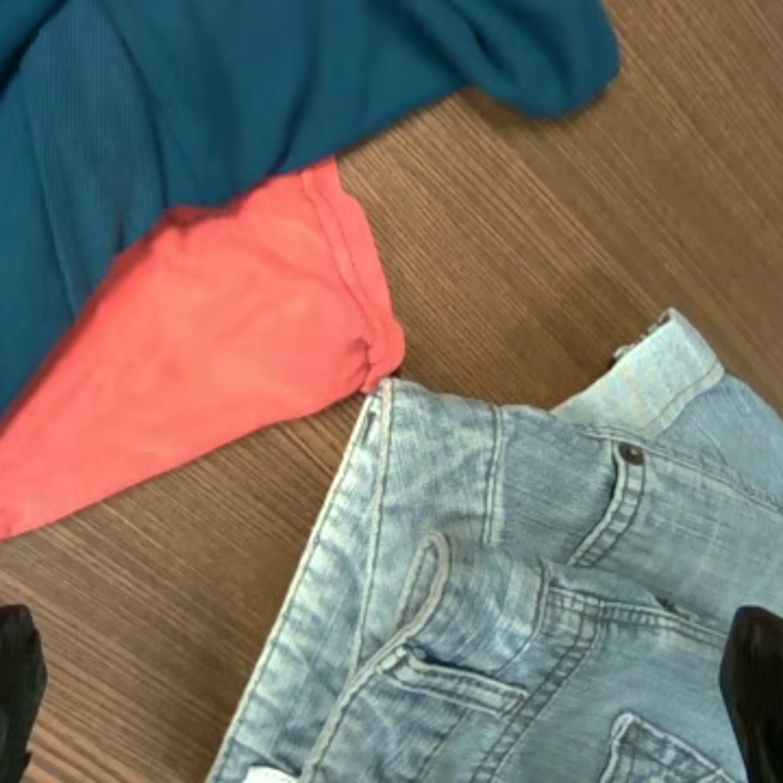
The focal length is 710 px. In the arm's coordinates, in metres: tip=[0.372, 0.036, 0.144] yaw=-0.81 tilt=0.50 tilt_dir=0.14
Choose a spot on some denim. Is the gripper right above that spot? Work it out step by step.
Denim: at (544, 551)
Spot straight below the gripper: (246, 467)
Gap right in the image: about 0.092 m
Gap up in the image: about -0.025 m
Image right, in the arm's axes = (cos(yaw), sin(yaw)) = (cos(-0.81), sin(-0.81)) = (0.689, -0.724)
Image up, in the arm's axes = (-sin(yaw), cos(yaw)) = (0.724, 0.689)
Move = gap right * image right + gap up * image up = 0.092 * (0.689, -0.724) + (-0.025) * (0.724, 0.689) = (0.045, -0.084) m
Goal = tip + move = (0.372, 0.036) + (0.045, -0.084) = (0.417, -0.048) m
Distance to move = sqrt(0.045^2 + (-0.084)^2) = 0.095 m
Lined up (within 0.02 m)? 0.095 >= 0.02, so no
